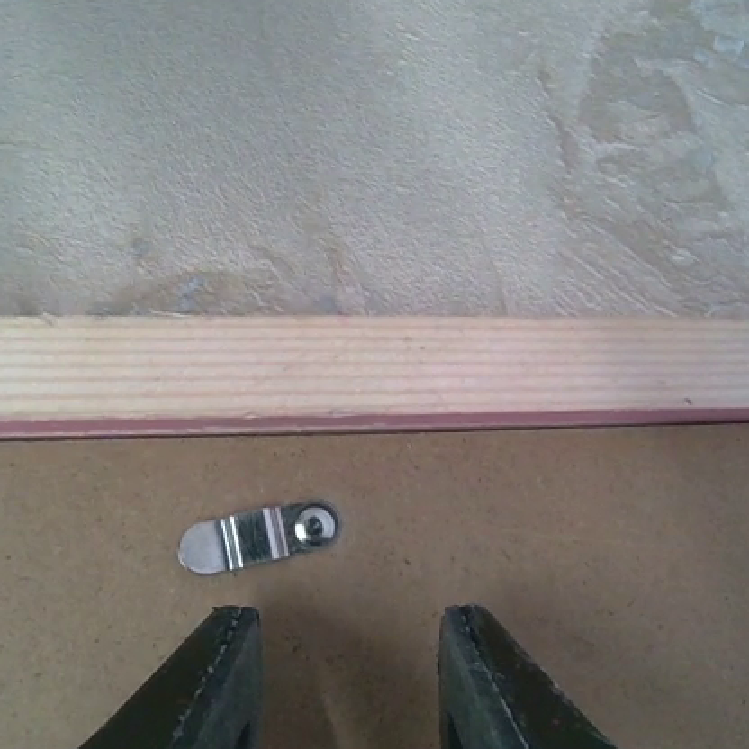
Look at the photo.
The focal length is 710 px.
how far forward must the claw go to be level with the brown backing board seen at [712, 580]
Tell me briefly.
2.3 cm or so.
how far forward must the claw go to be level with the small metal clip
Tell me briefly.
1.5 cm or so.
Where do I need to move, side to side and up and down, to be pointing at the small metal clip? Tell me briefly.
1.3 cm left and 0.7 cm up to line up with the small metal clip.
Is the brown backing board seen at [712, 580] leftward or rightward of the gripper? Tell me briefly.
That's right.
